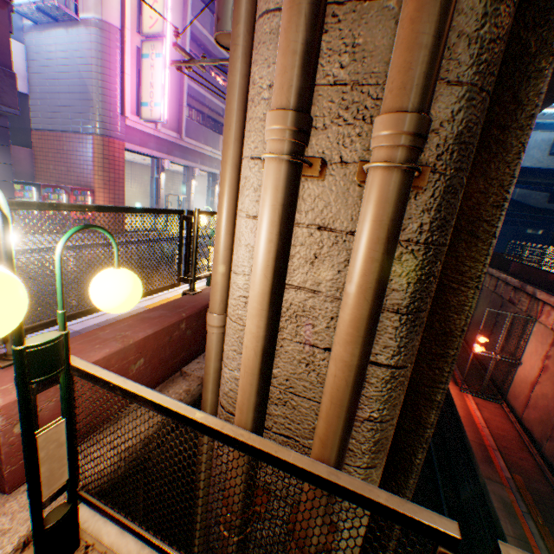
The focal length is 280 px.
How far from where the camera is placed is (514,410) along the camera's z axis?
13.9 m

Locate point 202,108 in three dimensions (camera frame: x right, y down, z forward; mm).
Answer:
(-5319, -12099, 19906)

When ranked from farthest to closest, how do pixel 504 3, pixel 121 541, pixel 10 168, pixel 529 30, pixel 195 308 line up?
pixel 10 168 > pixel 195 308 > pixel 121 541 > pixel 529 30 > pixel 504 3

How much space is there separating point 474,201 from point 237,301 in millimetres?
1926

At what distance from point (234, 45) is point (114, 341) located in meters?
2.80

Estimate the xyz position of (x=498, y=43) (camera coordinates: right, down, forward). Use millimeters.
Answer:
(1084, -1143, 1357)

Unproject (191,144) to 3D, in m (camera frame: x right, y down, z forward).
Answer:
(-5.48, -8.49, 17.81)

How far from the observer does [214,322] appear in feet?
8.76

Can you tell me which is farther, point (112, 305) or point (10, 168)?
point (10, 168)

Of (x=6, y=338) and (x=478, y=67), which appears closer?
(x=478, y=67)

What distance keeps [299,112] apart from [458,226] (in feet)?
5.21

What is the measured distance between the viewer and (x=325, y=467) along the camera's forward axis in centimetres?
134

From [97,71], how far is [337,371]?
54.1 feet

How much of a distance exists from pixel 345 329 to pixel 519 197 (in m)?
51.0

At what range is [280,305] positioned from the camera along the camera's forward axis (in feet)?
5.30

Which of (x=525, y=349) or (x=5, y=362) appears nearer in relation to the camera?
(x=5, y=362)

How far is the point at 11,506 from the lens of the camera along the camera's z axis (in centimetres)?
194

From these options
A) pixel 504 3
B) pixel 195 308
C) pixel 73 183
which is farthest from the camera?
pixel 73 183

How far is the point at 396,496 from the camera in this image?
125cm

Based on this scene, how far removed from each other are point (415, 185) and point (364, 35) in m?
0.87

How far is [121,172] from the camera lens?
541 inches

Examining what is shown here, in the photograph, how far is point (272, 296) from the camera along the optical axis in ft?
5.08

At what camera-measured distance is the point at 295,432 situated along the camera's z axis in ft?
6.84
